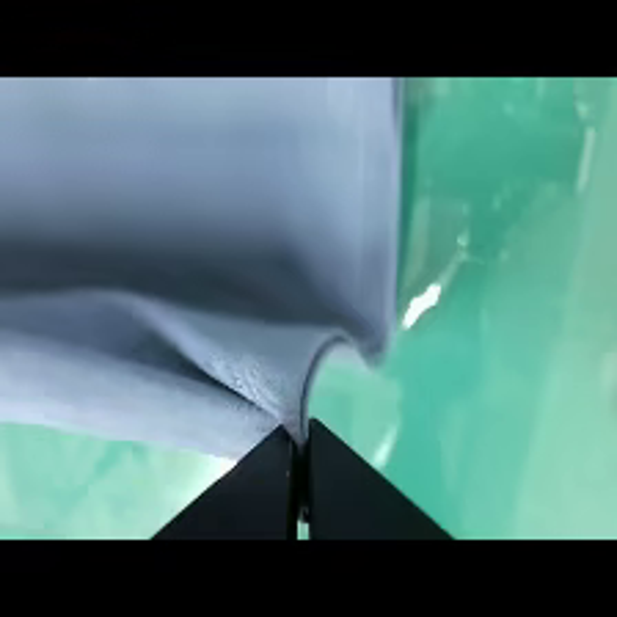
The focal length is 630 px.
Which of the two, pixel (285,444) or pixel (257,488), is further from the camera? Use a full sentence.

Measured from the camera, the farther of pixel (285,444) and pixel (257,488) is pixel (285,444).

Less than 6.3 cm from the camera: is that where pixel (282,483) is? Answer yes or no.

no

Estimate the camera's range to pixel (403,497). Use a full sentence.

Seen from the camera, pixel (403,497) lies at a depth of 12.2 cm.

